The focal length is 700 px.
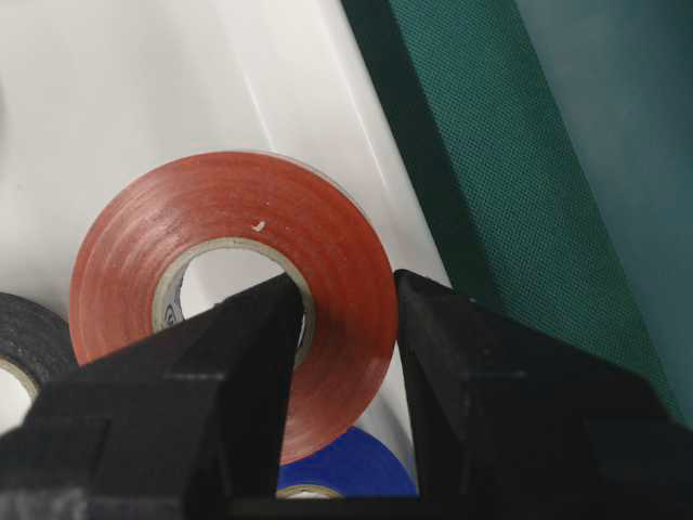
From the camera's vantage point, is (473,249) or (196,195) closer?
(196,195)

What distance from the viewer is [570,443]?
78mm

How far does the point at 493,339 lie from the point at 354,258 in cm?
4.5

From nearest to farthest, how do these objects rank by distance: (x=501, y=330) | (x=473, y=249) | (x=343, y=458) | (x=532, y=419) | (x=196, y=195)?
1. (x=532, y=419)
2. (x=501, y=330)
3. (x=196, y=195)
4. (x=343, y=458)
5. (x=473, y=249)

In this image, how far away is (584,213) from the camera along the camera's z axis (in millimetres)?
254

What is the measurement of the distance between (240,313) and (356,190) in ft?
0.338

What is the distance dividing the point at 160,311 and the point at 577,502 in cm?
9.1

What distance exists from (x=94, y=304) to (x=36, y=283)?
81 mm

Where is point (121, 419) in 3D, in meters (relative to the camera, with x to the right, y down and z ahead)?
(-0.025, 0.017, 0.081)

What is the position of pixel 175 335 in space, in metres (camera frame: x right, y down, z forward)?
(-0.025, 0.010, 0.108)

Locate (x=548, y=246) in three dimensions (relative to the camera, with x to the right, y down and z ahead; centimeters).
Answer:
(7.3, -0.9, 24.9)

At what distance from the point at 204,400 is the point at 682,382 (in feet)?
0.705

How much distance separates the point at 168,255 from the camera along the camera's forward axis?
0.457ft

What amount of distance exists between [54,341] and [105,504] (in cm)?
12.3

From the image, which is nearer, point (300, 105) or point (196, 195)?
point (196, 195)

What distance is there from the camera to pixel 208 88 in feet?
0.730

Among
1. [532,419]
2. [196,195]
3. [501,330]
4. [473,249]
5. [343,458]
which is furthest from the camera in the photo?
[473,249]

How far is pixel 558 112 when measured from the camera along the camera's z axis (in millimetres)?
255

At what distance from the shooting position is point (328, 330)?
144 millimetres

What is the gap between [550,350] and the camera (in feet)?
0.322

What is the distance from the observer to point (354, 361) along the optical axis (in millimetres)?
146

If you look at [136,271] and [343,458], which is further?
[343,458]

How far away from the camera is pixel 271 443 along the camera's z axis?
0.412 feet
